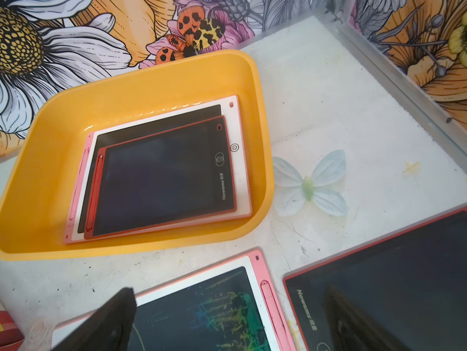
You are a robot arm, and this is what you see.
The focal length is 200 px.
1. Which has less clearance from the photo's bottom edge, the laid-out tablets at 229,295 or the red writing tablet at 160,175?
The laid-out tablets.
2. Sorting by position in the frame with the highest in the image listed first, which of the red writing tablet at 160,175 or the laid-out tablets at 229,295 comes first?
The red writing tablet.
